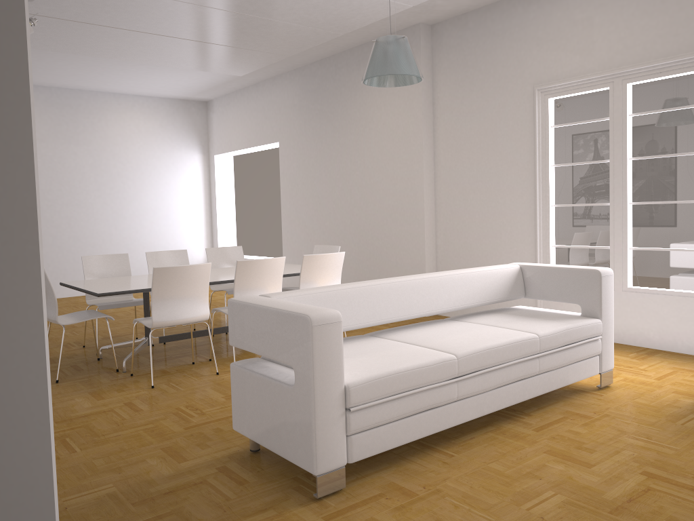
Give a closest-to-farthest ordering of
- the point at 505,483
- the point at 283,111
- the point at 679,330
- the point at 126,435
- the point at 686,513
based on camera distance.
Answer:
the point at 686,513
the point at 505,483
the point at 126,435
the point at 679,330
the point at 283,111

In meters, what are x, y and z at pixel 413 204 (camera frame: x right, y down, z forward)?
(0.81, -0.53, 7.37)

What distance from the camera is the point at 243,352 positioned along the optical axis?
570cm

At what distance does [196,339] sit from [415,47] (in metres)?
4.22

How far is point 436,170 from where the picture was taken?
7.27m

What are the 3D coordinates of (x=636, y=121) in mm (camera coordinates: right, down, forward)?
(2605, -1139, 5403)

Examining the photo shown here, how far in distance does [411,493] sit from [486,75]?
5.05 m

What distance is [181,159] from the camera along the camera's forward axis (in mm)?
11338

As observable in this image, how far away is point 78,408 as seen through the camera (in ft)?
13.6

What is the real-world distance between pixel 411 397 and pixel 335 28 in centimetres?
483

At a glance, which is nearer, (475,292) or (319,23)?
(475,292)

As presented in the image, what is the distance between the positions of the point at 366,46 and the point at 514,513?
6.53 metres

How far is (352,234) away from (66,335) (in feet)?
12.4

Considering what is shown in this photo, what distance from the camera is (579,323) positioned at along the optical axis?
3.99 meters

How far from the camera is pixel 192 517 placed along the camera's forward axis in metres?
2.60

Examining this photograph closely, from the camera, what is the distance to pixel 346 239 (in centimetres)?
844

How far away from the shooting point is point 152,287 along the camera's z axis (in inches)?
180

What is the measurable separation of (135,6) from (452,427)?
15.8ft

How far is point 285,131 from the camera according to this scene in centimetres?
950

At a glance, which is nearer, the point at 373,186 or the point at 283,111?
the point at 373,186

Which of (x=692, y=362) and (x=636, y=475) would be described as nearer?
(x=636, y=475)

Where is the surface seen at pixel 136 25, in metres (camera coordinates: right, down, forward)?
(-2.22, -2.34, 6.33)

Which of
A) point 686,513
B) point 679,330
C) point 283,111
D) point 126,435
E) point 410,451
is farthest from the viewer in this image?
point 283,111
